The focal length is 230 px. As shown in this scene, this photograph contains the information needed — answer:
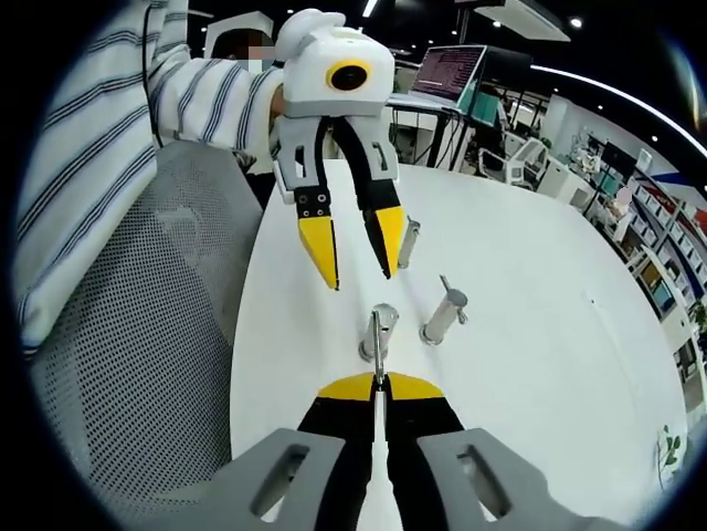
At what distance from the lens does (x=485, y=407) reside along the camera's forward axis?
172mm

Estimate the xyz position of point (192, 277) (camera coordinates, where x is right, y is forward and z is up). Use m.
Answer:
(-0.175, 0.186, -0.006)

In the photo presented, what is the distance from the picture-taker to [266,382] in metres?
0.168

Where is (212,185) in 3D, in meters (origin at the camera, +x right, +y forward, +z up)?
(-0.193, 0.229, 0.106)

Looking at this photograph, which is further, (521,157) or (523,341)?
(521,157)

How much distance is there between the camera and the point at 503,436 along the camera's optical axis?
5.90 inches

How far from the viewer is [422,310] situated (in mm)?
245

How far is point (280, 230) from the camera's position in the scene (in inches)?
12.05

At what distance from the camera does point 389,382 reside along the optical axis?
0.104 meters

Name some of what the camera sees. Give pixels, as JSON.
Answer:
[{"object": "grey mesh chair", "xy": [144, 333]}, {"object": "lit screen", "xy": [447, 72]}]

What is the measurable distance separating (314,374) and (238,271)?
0.169m

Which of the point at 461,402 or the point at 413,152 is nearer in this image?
the point at 461,402

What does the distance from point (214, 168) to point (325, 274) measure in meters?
0.234

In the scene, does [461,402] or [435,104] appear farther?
[435,104]

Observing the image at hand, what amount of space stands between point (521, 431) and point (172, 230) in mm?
392

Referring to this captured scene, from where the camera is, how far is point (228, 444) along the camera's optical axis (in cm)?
14.3

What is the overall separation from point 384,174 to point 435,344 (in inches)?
6.41

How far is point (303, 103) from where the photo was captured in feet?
0.395
